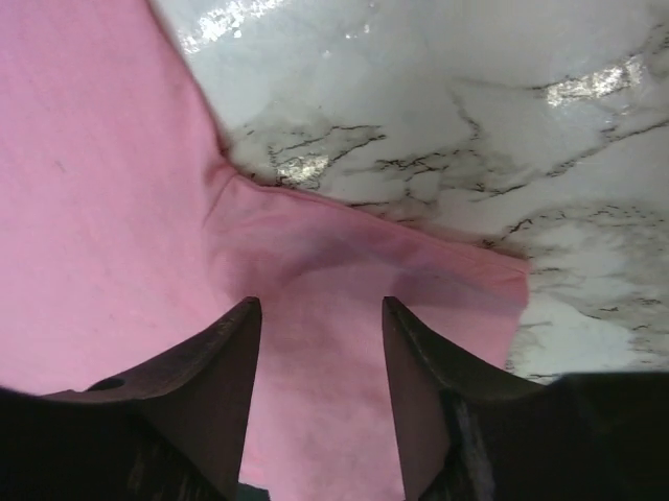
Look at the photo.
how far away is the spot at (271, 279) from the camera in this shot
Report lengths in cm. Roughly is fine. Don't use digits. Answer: Sixteen centimetres.
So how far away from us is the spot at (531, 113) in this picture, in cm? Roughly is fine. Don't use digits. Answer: Ten centimetres.
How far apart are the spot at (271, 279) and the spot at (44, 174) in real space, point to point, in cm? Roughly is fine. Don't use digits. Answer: Eleven centimetres.
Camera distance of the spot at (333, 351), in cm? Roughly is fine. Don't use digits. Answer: Seventeen centimetres.
